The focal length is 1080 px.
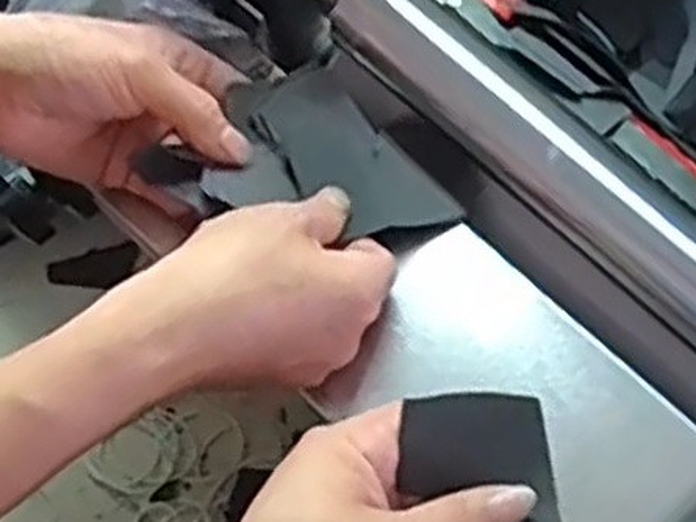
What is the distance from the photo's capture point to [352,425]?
0.369 metres

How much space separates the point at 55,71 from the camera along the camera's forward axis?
0.414 metres

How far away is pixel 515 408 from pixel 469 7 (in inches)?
10.37

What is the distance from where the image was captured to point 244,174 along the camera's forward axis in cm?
44.7

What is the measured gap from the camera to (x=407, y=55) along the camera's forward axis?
477mm

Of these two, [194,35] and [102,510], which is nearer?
[194,35]

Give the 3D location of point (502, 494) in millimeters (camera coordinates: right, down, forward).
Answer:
(53, 81, 365)

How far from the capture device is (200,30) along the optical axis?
46.3 centimetres

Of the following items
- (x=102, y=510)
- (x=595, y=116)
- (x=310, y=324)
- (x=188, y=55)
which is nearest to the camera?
(x=310, y=324)

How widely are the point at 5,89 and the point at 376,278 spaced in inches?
6.10

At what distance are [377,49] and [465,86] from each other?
0.137ft

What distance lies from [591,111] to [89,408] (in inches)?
11.10

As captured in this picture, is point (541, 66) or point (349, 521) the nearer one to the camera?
point (349, 521)

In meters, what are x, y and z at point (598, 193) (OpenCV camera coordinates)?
(0.113, -0.031, 0.483)

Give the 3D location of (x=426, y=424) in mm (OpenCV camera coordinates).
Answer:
(27, 56, 368)

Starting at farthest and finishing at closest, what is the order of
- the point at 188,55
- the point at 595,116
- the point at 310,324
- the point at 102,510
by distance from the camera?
1. the point at 102,510
2. the point at 595,116
3. the point at 188,55
4. the point at 310,324

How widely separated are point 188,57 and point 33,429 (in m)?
0.179

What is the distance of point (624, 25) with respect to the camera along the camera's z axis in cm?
61.9

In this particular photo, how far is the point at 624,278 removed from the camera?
49.1 cm

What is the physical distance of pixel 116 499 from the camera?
24.16 inches

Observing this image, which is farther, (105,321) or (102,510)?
(102,510)

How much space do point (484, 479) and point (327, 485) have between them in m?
0.056

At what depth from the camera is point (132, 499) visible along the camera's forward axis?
0.611 meters
